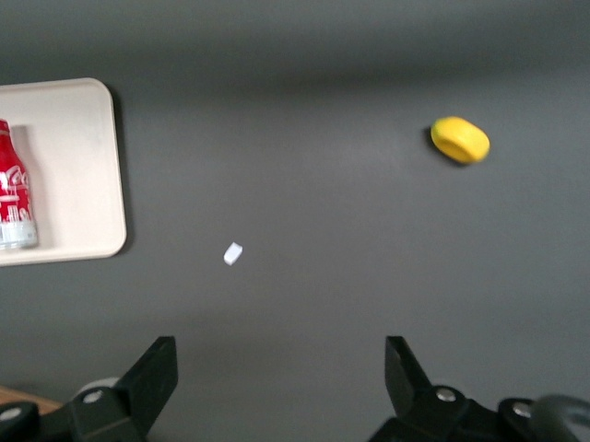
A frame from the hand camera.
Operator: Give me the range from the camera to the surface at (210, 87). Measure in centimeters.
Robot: 54.0
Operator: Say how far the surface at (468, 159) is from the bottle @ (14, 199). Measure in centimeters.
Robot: 66.5
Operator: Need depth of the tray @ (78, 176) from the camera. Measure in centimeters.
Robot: 54.3
